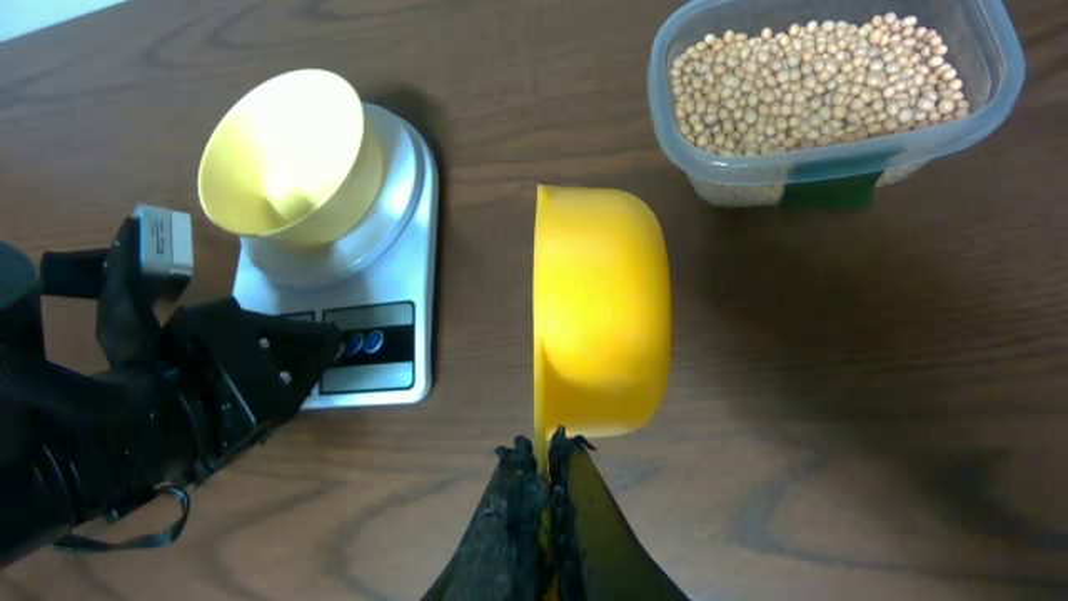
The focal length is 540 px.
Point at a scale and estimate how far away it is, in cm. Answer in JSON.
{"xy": [354, 282], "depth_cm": 35.4}
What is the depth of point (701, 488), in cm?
27.9
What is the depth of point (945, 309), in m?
0.276
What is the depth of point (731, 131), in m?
0.283
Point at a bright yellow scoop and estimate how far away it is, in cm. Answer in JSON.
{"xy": [603, 284], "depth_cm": 10.0}
